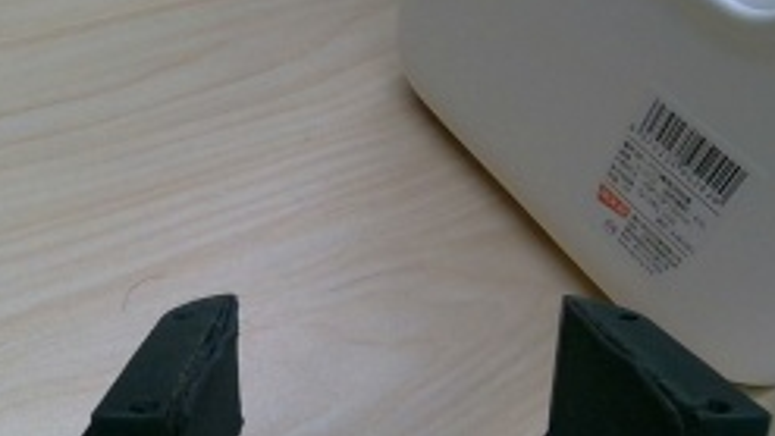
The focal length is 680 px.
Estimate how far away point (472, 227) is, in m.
0.20
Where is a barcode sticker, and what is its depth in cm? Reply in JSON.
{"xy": [673, 183], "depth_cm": 14.3}
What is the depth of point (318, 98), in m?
0.23
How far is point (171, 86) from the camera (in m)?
0.23
